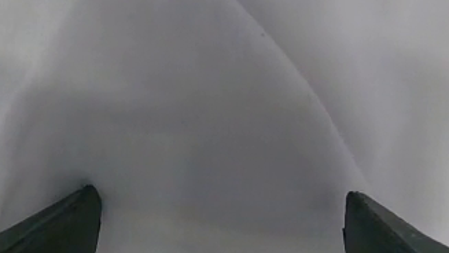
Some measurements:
Quick one: fingertip distance to the white cloth at x=291, y=14? Answer: About 0.054 meters.
